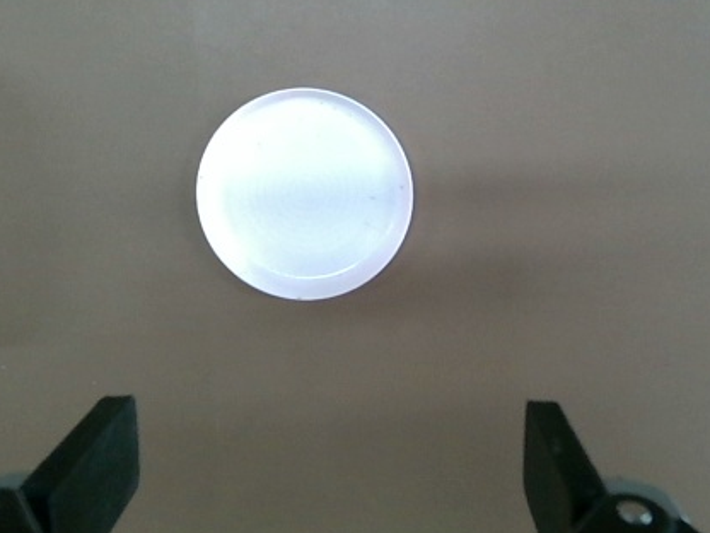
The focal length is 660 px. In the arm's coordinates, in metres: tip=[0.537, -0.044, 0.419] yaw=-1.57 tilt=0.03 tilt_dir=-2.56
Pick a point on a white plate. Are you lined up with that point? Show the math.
White plate: pixel (302, 185)
Spot straight below the gripper: (357, 177)
Gap right in the picture ≈ -0.048 m
Gap up in the picture ≈ -0.006 m
Picture right, in the arm's axes = (cos(yaw), sin(yaw)) = (cos(-1.57), sin(-1.57)) = (0.001, -1.000)
Picture up, in the arm's axes = (-sin(yaw), cos(yaw)) = (1.000, 0.001)
Move = gap right · picture right + gap up · picture up = -0.048 · (0.001, -1.000) + (-0.006) · (1.000, 0.001) = (-0.006, 0.048) m
Target = tip + move = (0.537, -0.044) + (-0.006, 0.048) = (0.531, 0.004) m
Length of the move = √((-0.006)² + 0.048²) = 0.048 m
Lined up (within 0.02 m)? 0.048 ≥ 0.02, so no
